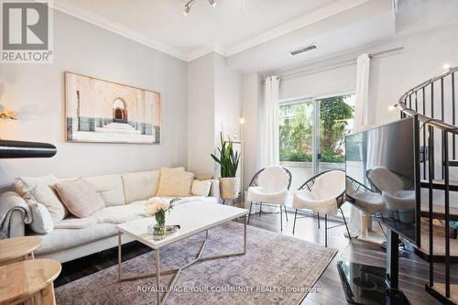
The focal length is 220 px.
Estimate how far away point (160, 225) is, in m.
1.745
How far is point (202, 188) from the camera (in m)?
3.340
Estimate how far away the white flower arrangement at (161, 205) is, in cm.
173.5
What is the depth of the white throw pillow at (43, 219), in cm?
184.7
